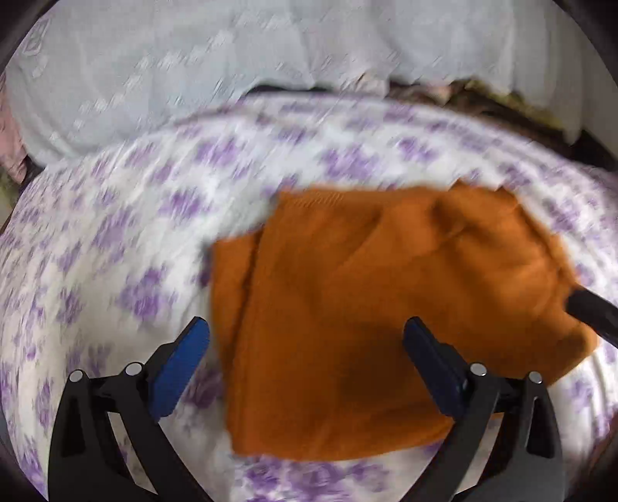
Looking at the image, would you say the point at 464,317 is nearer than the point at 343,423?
No

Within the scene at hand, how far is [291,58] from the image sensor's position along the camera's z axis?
34.9 centimetres

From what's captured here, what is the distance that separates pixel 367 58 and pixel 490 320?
1.543 feet

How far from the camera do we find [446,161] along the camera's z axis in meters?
0.242

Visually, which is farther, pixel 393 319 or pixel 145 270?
pixel 145 270

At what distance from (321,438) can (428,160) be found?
29.1 centimetres

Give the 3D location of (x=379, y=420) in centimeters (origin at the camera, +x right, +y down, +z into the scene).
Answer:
(3.6, 8.2, 9.2)

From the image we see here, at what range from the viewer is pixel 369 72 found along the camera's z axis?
35.4 cm

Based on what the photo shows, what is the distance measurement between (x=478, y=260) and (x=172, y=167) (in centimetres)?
33.5

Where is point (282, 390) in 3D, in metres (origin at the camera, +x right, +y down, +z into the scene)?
(-0.011, 0.064, 0.099)

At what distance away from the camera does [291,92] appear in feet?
1.327

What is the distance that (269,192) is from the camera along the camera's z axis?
22.8 cm

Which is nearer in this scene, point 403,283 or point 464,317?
point 464,317

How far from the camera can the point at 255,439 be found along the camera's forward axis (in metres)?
0.086

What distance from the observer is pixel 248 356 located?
4.40 inches

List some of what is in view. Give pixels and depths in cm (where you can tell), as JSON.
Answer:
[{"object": "orange knit garment", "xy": [371, 309], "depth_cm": 13.6}, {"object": "pale blue quilt", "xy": [162, 70]}]

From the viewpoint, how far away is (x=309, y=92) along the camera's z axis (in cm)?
40.3

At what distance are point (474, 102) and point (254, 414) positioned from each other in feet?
2.092
